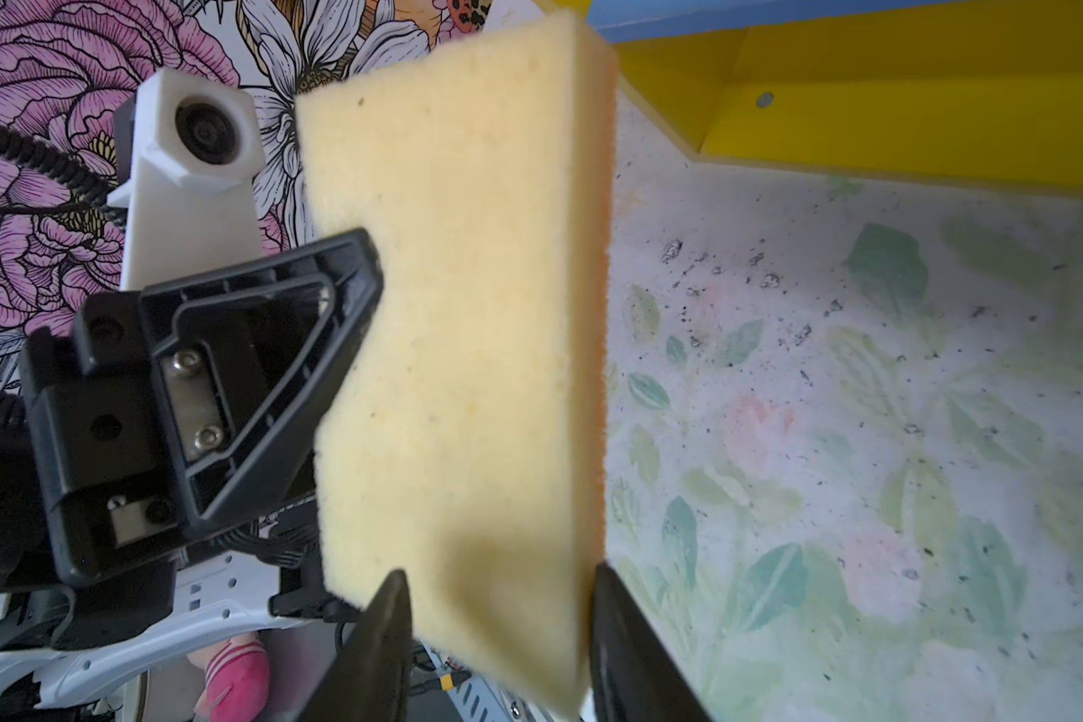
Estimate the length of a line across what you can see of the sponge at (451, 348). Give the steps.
Physical span ≈ 11.1 cm
Opposite edges: (448, 650), (456, 42)
Span in the image = √((456 − 448)² + (650 − 42)²) = 608 px
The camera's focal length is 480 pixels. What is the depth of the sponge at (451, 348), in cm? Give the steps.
Depth = focal length × physical span ÷ span in the image = 480 × 11.1 ÷ 608 = 8.8 cm
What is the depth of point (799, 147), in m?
0.281
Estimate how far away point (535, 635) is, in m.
0.088
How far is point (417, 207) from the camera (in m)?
0.093
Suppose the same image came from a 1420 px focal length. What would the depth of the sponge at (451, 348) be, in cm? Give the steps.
Depth = focal length × physical span ÷ span in the image = 1420 × 11.1 ÷ 608 = 25.9 cm
